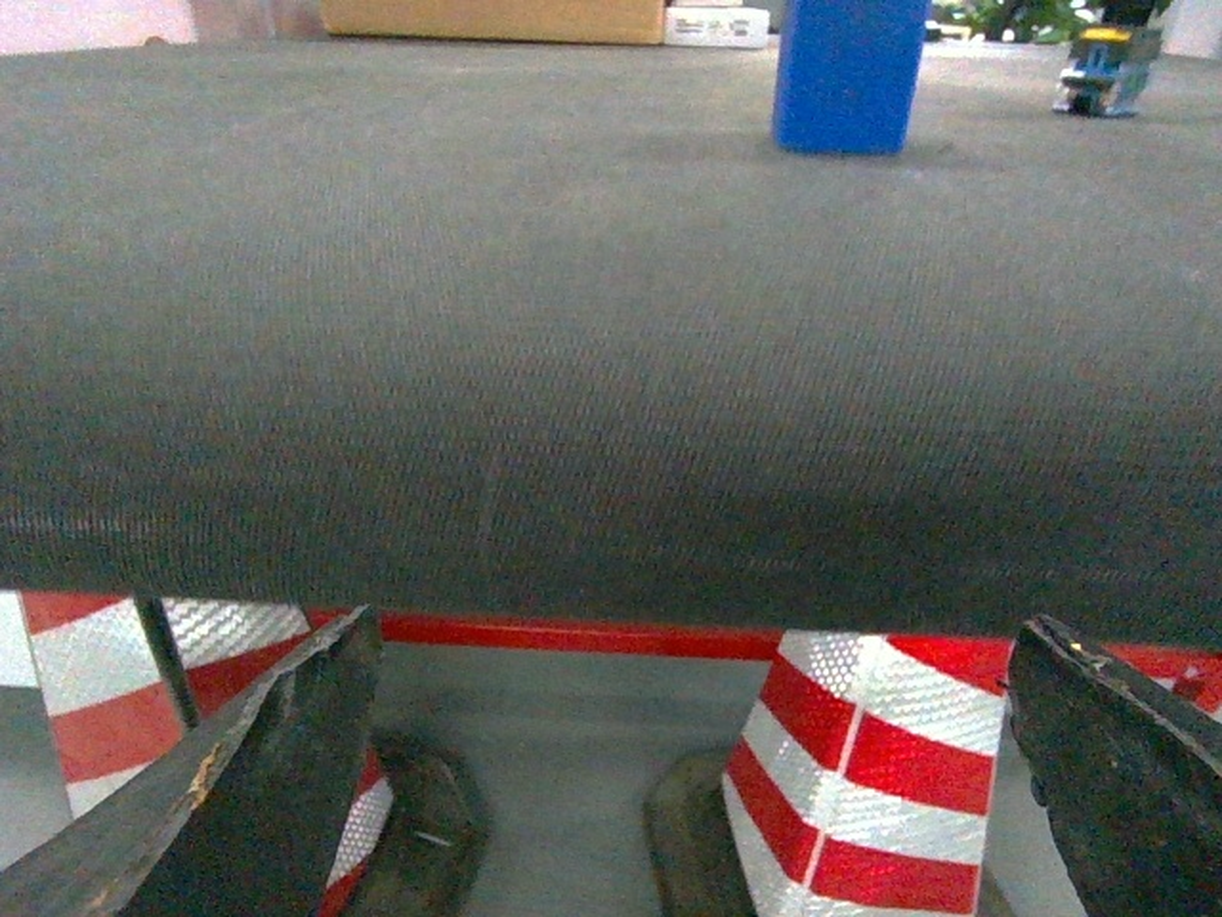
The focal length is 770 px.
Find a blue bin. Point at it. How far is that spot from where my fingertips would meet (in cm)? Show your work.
Where the fingertips would meet: pixel (695, 652), depth ≈ 10.0 cm
Blue bin: pixel (850, 52), depth ≈ 27.1 cm
Ahead = object depth − fingertip depth = 27.1 − 10.0 = 17.1 cm
Right of the fingertips ≈ 7.0 cm
Down from the fingertips ≈ -17.3 cm
Straight-line distance = √(ahead² + right² + down²) = √(17.1² + 7.0² + (-17.3)²) = 25.3 cm
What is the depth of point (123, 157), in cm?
28.9
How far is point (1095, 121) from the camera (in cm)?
39.1
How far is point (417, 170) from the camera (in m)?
0.27
